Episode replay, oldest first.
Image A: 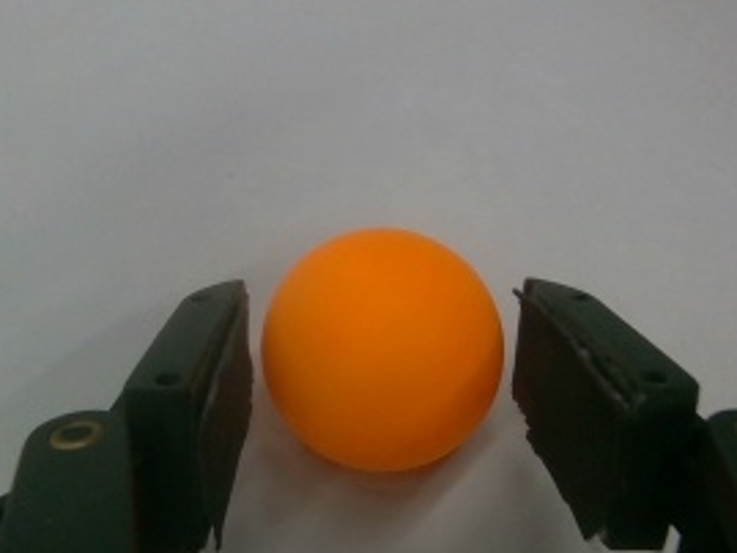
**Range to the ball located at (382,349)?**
About 7.2 centimeters.

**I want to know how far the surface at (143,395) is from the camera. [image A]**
About 6.3 centimeters.

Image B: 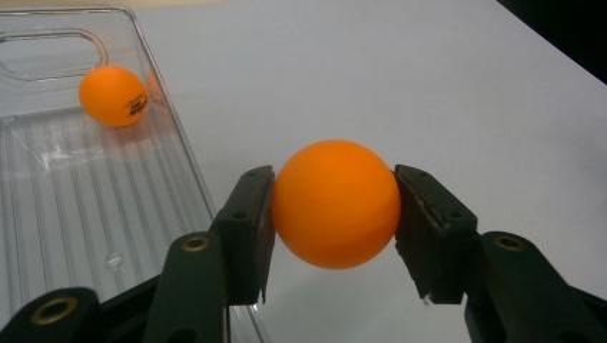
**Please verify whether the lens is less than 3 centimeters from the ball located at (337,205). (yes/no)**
No.

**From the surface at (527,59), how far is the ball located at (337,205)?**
About 50.6 centimeters.

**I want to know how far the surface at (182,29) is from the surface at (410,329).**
About 31.2 centimeters.

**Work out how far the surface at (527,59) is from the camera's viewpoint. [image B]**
About 43.6 centimeters.

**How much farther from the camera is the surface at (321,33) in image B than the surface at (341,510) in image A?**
24.2 centimeters.

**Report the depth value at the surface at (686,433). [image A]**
About 6.7 centimeters.

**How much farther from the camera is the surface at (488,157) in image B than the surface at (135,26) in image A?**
14.3 centimeters.

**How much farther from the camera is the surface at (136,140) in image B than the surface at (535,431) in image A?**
13.0 centimeters.

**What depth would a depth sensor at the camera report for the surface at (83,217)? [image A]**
About 12.7 centimeters.

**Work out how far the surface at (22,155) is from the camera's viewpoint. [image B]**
About 19.6 centimeters.

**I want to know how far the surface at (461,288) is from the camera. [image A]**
About 7.8 centimeters.

